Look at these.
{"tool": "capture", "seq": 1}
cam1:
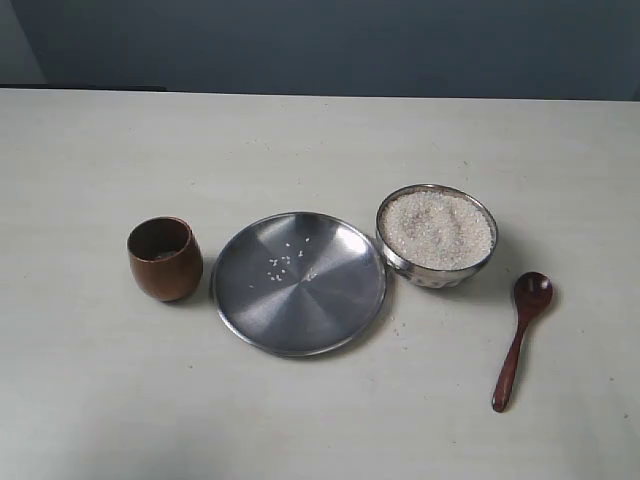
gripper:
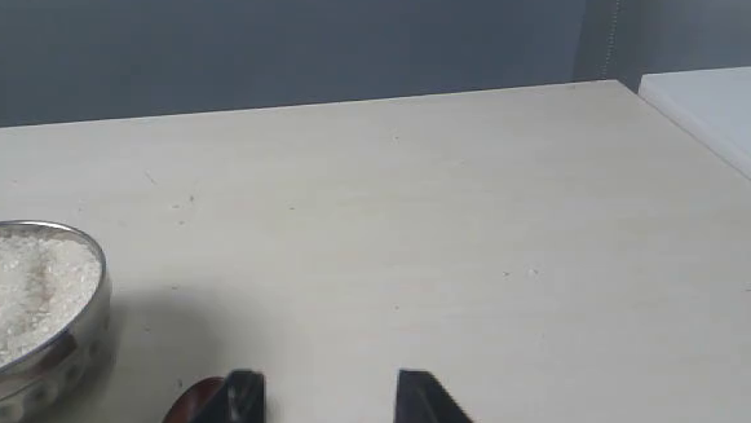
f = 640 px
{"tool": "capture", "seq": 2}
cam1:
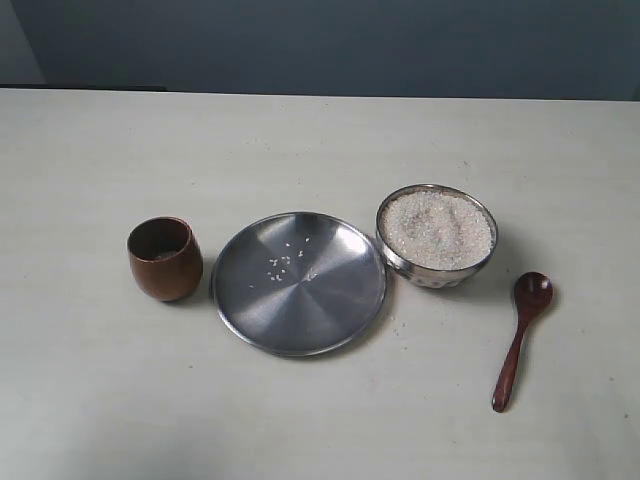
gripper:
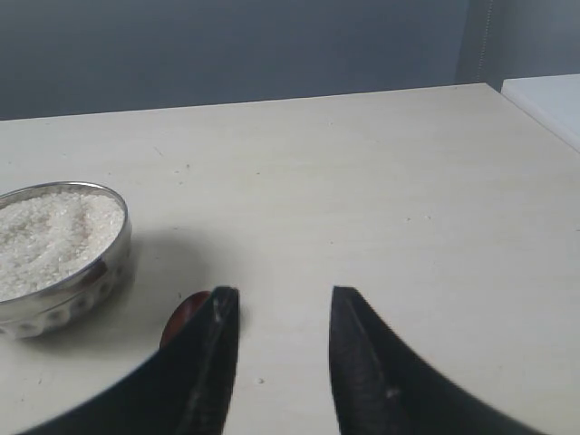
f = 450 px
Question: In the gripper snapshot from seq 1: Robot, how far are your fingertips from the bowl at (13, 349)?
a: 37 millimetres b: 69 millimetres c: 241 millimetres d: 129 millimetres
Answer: c

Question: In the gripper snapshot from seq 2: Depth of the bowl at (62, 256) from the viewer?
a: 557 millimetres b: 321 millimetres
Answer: b

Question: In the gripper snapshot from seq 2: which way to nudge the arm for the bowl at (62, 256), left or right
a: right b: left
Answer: b

